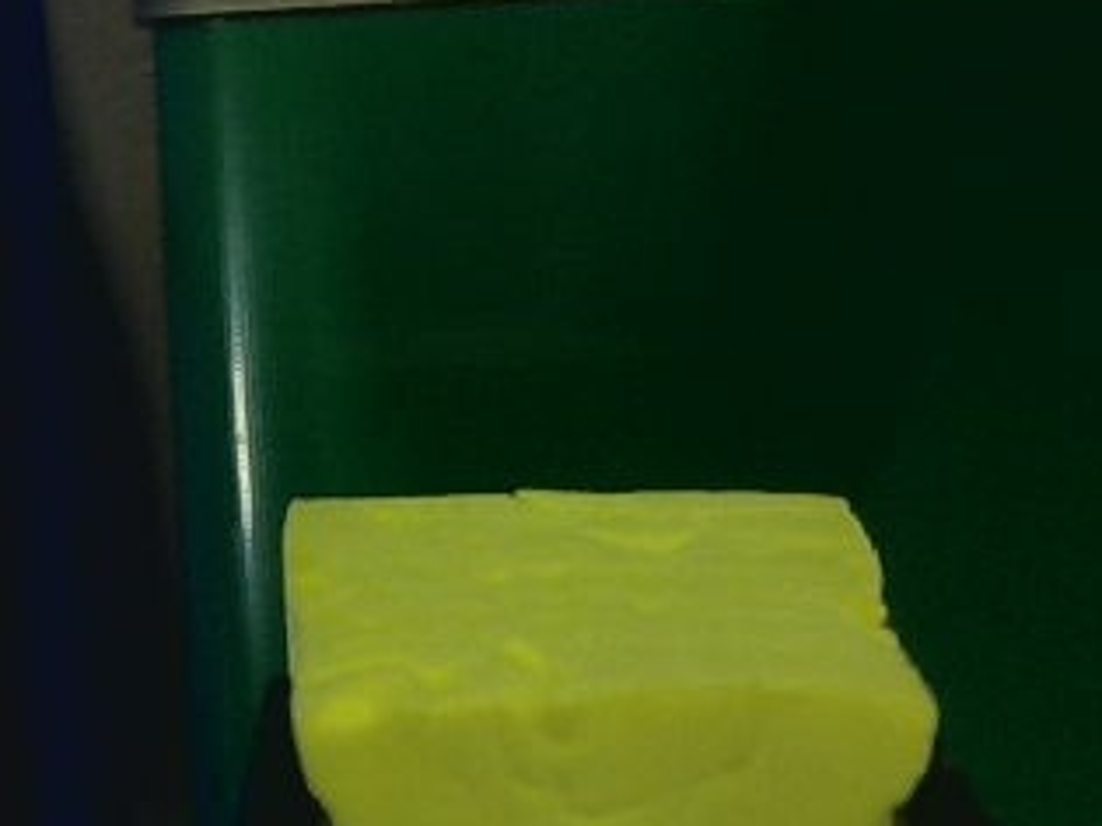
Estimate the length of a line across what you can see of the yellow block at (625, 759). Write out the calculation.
Actual size: about 5.1 cm
Endpoints: (299, 759), (932, 759)
Apparent size = 932 - 299 = 633 px
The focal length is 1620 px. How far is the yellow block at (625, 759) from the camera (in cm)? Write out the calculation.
Distance = focal length * actual size / apparent size = 1620 * 5.1 / 633 = 13.1 cm
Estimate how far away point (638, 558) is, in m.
0.152
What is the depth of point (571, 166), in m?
0.215
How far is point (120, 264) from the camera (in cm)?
27.1
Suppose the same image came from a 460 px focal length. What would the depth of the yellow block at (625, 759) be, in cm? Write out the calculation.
Distance = focal length * actual size / apparent size = 460 * 5.1 / 633 = 3.7 cm
